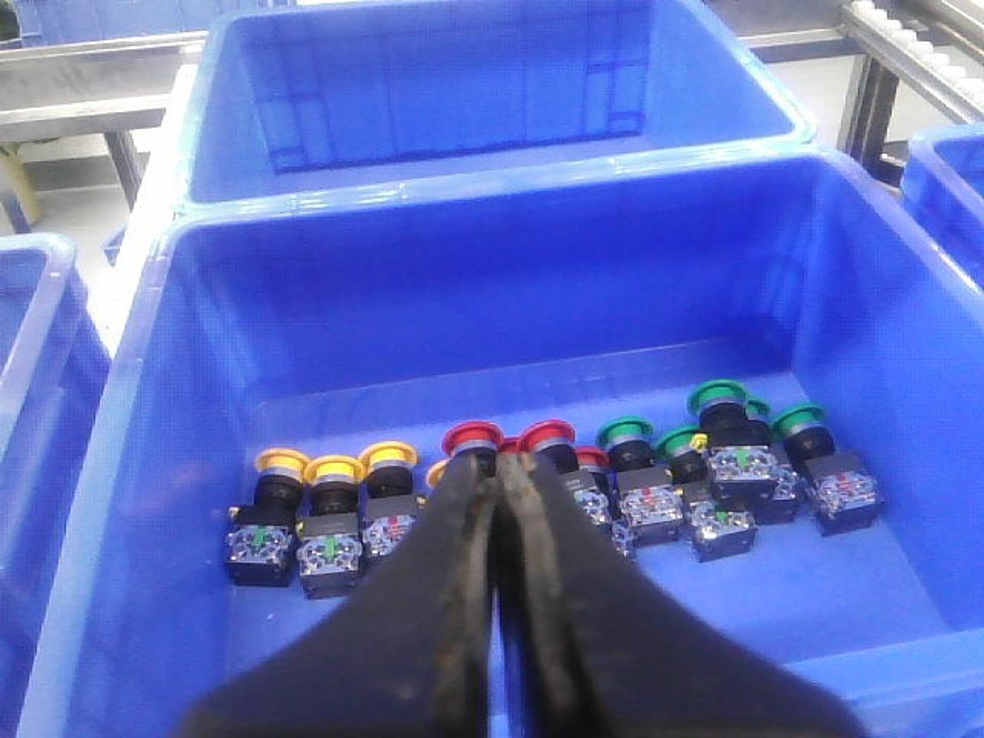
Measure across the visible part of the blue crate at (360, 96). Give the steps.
True span ≈ 42.8 cm
Edge pixels: (189, 112), (764, 71)
Span in pixels = sqrt((764 - 189)^2 + (112 - 71)^2) = 576 px
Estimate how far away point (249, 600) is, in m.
0.444
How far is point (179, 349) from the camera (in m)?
0.414
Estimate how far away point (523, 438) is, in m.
0.460
